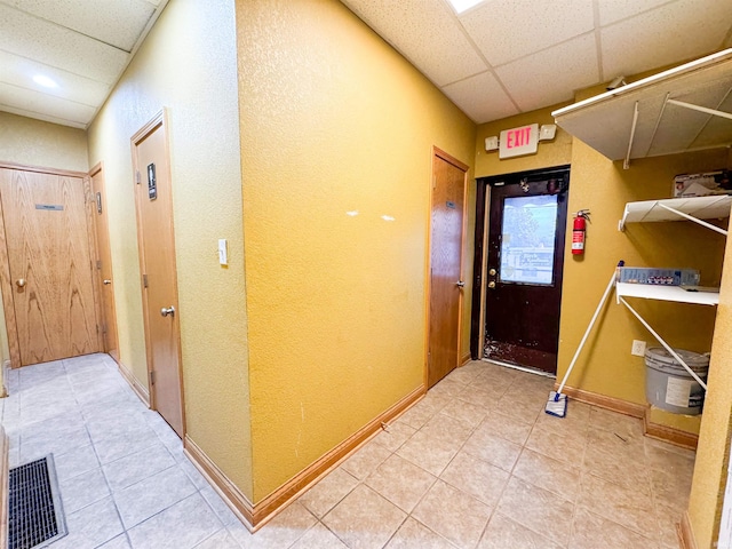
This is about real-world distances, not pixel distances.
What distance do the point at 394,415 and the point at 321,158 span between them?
74.0 inches

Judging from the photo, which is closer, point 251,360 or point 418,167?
point 251,360

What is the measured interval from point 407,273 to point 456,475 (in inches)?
52.0

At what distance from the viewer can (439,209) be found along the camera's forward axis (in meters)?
2.61

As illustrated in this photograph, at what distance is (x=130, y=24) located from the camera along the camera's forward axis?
1732mm

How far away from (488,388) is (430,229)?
1.59 metres

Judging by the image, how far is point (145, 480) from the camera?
163cm

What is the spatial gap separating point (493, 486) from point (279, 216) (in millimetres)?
1836

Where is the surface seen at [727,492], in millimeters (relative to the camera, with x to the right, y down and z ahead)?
(1237, 744, 991)

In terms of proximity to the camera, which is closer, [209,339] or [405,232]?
[209,339]

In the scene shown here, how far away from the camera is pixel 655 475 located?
1.67 metres

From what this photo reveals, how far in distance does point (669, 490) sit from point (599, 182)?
2.08m

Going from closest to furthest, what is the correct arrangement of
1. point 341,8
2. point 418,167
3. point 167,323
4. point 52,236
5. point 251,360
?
point 251,360
point 341,8
point 167,323
point 418,167
point 52,236

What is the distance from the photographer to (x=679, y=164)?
6.75 feet

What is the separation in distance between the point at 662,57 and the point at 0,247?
19.3 feet

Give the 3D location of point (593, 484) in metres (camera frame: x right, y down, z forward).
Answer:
(1.26, 1.17, 1.61)

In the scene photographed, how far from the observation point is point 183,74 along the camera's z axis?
1498 mm

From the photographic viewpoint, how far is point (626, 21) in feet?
5.48

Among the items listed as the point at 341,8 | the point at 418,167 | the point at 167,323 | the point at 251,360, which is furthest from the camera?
the point at 418,167

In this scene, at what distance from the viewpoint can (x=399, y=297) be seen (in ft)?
7.22

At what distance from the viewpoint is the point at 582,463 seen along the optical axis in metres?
1.77

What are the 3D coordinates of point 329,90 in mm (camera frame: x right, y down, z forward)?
(-192, -978, 1546)
